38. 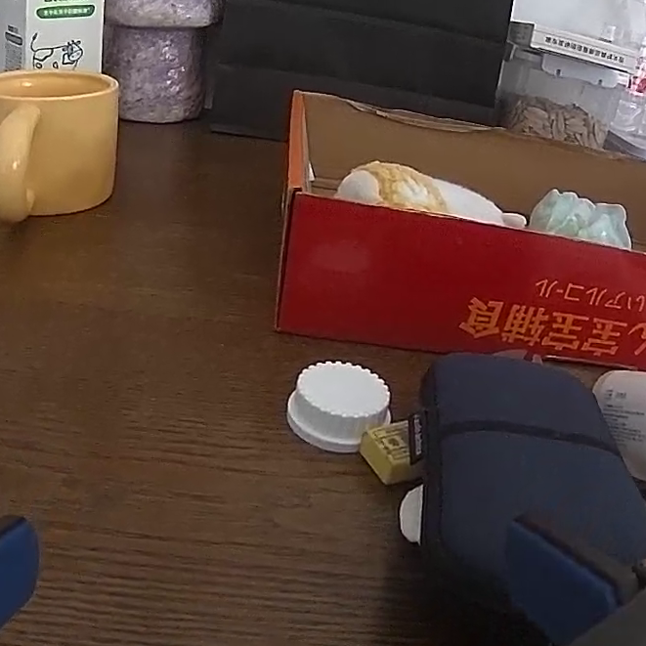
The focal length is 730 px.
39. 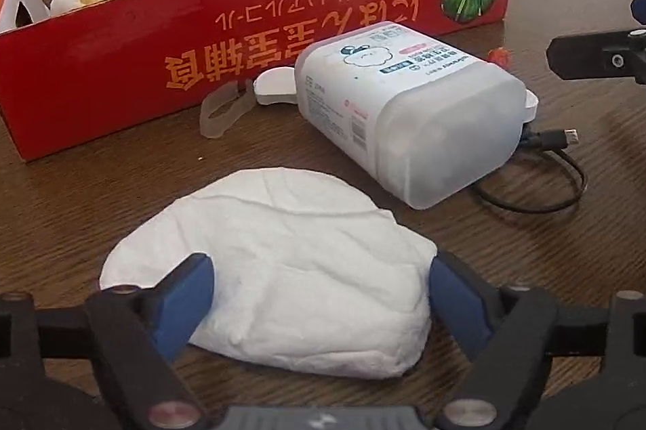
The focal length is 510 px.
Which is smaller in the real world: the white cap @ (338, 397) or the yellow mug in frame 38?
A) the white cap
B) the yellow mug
A

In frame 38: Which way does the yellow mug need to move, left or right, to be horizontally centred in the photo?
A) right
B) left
A

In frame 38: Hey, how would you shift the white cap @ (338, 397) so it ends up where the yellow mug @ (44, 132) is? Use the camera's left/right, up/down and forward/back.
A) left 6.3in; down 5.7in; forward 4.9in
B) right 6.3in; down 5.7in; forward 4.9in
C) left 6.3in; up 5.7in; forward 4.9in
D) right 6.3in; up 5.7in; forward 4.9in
C

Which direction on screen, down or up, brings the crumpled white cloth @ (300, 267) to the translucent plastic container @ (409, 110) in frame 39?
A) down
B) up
B

